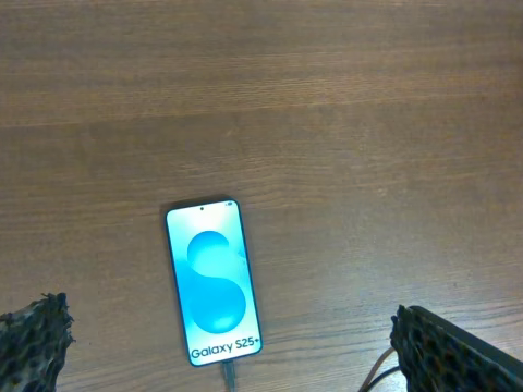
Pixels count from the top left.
Euclidean distance, fingertips → the phone at x=205, y=223?
A: 0.391 m
B: 0.259 m
B

